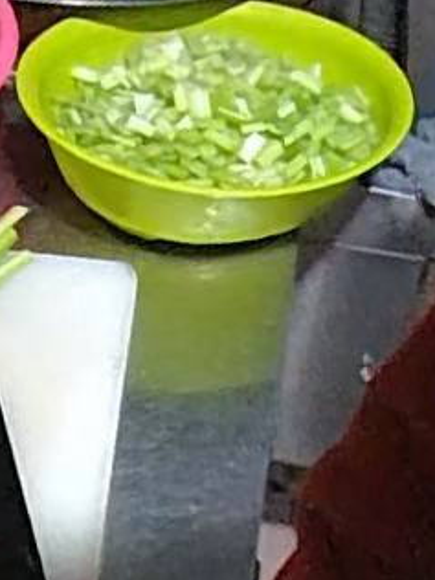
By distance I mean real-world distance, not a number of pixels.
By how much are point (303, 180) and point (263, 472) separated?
0.747ft

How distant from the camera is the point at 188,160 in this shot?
83.3 cm

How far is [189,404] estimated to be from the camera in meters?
0.74

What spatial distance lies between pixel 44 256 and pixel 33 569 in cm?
28.5

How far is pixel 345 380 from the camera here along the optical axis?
114.9 cm

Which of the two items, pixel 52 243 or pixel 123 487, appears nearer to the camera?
pixel 123 487

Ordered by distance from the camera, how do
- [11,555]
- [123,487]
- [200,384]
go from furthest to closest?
[200,384] > [123,487] > [11,555]

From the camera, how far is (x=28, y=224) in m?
0.83

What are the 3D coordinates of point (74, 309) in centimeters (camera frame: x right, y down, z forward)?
(-10.8, 1.4, 77.8)

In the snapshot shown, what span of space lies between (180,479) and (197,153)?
276 millimetres

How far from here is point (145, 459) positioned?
2.312 ft

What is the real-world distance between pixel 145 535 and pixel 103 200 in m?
0.25

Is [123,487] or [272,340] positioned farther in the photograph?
[272,340]

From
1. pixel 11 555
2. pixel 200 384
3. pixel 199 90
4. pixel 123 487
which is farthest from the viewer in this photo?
pixel 199 90

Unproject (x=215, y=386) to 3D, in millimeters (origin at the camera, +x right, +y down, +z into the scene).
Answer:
(-1, 71, 765)

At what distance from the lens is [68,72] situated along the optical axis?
2.923 feet

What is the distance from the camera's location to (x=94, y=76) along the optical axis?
0.90 metres

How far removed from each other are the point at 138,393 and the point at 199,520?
10.5 cm

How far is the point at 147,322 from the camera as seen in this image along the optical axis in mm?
782

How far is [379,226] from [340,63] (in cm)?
15.4

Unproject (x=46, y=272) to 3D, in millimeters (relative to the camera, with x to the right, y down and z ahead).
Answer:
(-132, -14, 801)

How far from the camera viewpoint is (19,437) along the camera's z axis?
0.70m

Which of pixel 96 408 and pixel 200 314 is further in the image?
pixel 200 314
